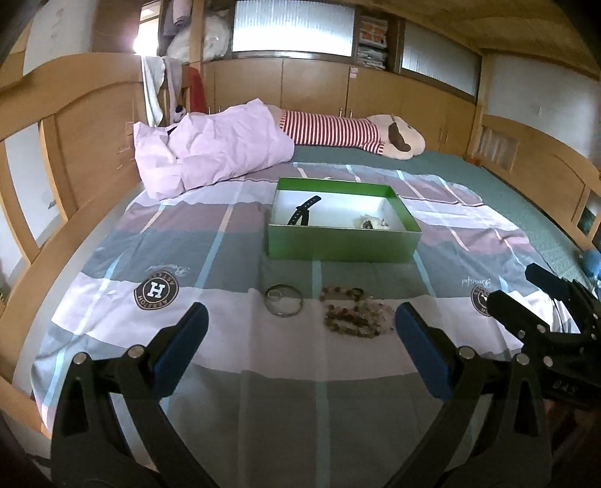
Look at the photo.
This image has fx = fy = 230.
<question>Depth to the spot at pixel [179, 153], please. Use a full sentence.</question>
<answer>Along the camera's viewing axis, the spot at pixel [179, 153] is 60 centimeters out.</answer>
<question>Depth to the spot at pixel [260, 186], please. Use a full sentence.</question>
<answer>Along the camera's viewing axis, the spot at pixel [260, 186] is 65 centimeters out.</answer>
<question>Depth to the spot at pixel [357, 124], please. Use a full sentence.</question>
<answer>Along the camera's viewing axis, the spot at pixel [357, 124] is 106 centimeters out.</answer>
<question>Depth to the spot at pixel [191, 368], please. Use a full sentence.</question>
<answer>Along the camera's viewing axis, the spot at pixel [191, 368] is 23 centimeters out.</answer>
